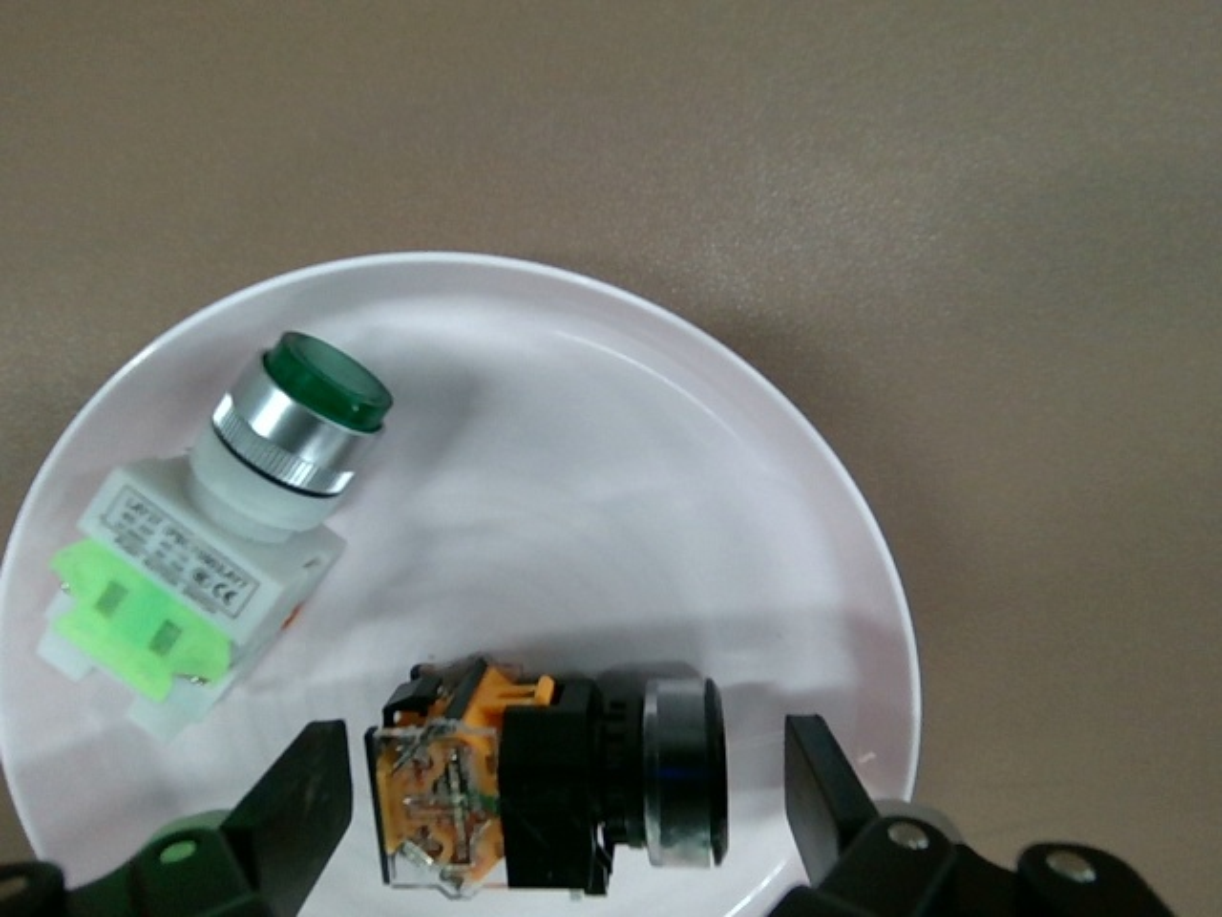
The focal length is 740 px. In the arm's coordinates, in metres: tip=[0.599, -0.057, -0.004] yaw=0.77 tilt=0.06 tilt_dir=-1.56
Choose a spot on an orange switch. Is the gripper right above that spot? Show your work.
Orange switch: pixel (545, 774)
Going straight down, the gripper lands at: (566, 730)
Gap right in the image ~ -0.002 m
Gap up in the image ~ 0.007 m (measured in the arm's xy plane; from this camera angle, the point appears below the landing spot)
Image right, in the arm's axes = (cos(yaw), sin(yaw)) = (cos(0.77), sin(0.77)) = (0.718, 0.696)
Image up, in the arm's axes = (-sin(yaw), cos(yaw)) = (-0.696, 0.718)
Move = gap right * image right + gap up * image up = -0.002 * (0.718, 0.696) + 0.007 * (-0.696, 0.718) = (-0.006, 0.004) m
New position = tip + move = (0.599, -0.057) + (-0.006, 0.004) = (0.593, -0.053) m
Length of the move = sqrt((-0.006)**2 + 0.004**2) = 0.007 m
Lined up (within 0.02 m)? 0.007 < 0.02, so yes
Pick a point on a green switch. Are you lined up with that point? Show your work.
Green switch: pixel (210, 545)
Going straight down, the gripper lands at: (566, 730)
Gap right in the image ~ -0.059 m
Gap up in the image ~ 0.051 m
Image right, in the arm's axes = (cos(yaw), sin(yaw)) = (cos(0.77), sin(0.77)) = (0.718, 0.696)
Image up, in the arm's axes = (-sin(yaw), cos(yaw)) = (-0.696, 0.718)
Move = gap right * image right + gap up * image up = -0.059 * (0.718, 0.696) + 0.051 * (-0.696, 0.718) = (-0.078, -0.004) m
New position = tip + move = (0.599, -0.057) + (-0.078, -0.004) = (0.521, -0.061) m
Length of the move = sqrt((-0.078)**2 + (-0.004)**2) = 0.078 m
Lined up (within 0.02 m)? 0.078 >= 0.02, so no
